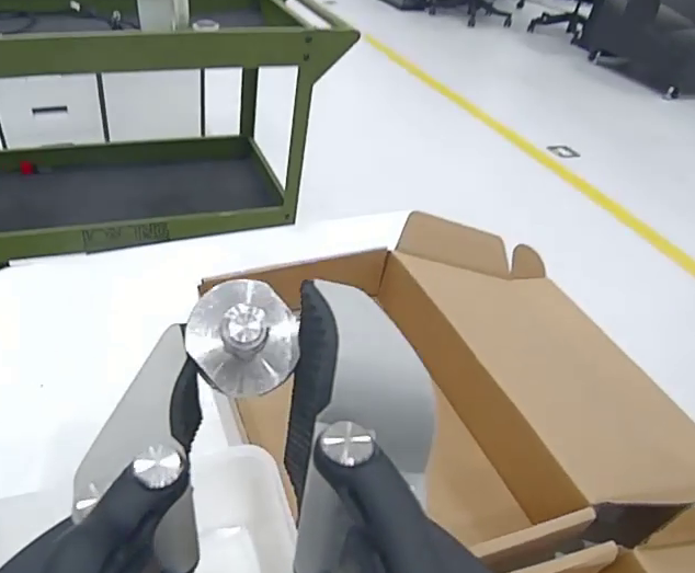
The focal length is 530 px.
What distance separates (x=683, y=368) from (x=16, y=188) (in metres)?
1.722

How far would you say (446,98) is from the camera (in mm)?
2866

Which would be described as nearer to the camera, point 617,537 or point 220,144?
point 617,537

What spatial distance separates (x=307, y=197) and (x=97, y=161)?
862 mm

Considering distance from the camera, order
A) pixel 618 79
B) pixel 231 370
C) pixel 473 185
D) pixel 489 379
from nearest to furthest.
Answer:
pixel 231 370 < pixel 489 379 < pixel 473 185 < pixel 618 79

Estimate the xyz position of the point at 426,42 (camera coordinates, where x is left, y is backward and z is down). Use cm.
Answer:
(-50.2, -365.5, -161.1)

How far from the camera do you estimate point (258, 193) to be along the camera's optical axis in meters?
1.121

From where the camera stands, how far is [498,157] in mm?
2379

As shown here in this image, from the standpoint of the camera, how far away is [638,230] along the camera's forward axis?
2.062m

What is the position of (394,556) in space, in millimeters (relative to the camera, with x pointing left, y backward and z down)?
(-6, -72, 38)

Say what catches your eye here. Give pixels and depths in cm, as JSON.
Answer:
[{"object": "cart", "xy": [106, 57], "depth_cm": 73.8}]

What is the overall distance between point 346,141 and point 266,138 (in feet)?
1.114

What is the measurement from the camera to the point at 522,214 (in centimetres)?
202.4

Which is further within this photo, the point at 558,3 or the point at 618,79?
the point at 558,3

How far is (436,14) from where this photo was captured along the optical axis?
428.9cm

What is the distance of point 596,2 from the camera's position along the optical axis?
12.150ft

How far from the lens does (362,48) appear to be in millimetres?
3356

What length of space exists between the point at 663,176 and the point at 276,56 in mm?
2211
